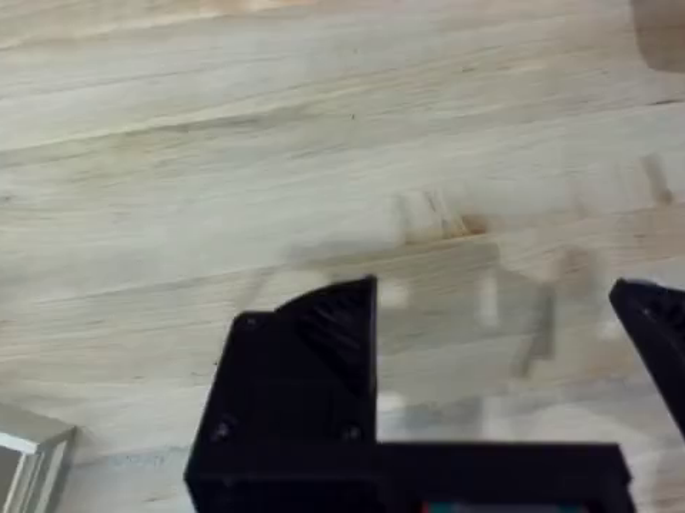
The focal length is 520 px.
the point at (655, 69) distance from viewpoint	44.6 centimeters
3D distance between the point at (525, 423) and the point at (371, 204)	23.1 centimeters
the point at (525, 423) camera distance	43.3 centimeters
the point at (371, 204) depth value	45.6 centimeters
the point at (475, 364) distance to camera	43.9 centimeters
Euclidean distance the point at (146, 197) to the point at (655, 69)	46.6 centimeters
